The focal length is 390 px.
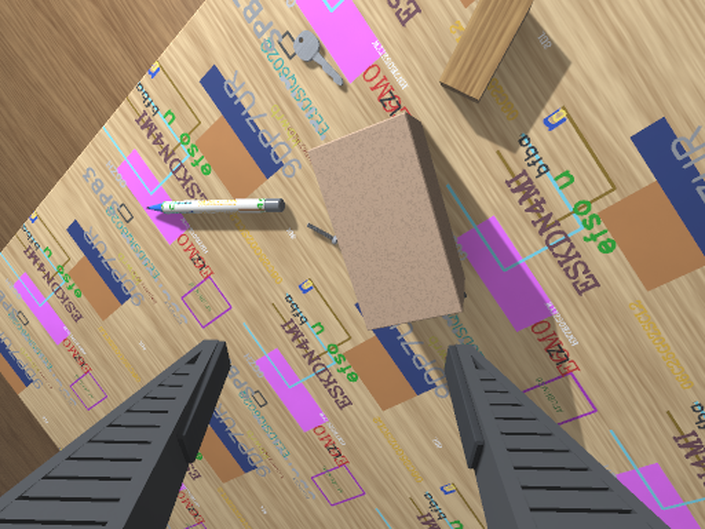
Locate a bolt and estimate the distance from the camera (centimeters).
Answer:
(322, 233), 32.3 centimeters

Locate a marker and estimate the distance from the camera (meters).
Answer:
[221, 205], 0.337 meters

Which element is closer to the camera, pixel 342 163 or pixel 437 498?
pixel 342 163

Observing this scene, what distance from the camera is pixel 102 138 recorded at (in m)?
0.369

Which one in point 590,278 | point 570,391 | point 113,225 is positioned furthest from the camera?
point 113,225

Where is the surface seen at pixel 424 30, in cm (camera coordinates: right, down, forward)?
(5.0, -16.2, 26.7)

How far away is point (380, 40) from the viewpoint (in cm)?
27.7

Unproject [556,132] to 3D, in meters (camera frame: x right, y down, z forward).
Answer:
(0.138, -0.089, 0.260)

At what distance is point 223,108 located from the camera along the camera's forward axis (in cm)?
32.5

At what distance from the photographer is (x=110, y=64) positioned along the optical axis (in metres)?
1.129

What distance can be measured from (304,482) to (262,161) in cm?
33.0

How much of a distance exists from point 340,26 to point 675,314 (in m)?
0.314

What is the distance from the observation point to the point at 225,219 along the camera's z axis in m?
0.353

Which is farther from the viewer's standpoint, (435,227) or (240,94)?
(240,94)

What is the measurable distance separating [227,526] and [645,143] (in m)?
0.562

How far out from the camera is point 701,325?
26.5cm

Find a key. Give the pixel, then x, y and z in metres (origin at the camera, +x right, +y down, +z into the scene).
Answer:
(313, 53), at (-0.029, -0.159, 0.289)

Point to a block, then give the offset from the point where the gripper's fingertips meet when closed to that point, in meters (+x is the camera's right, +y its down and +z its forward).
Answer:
[483, 46], offset (0.087, -0.162, 0.134)

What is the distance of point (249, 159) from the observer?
330 mm

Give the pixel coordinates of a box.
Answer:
(391, 222)

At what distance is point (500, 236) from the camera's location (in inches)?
11.34

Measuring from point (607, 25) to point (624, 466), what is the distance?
0.321 metres
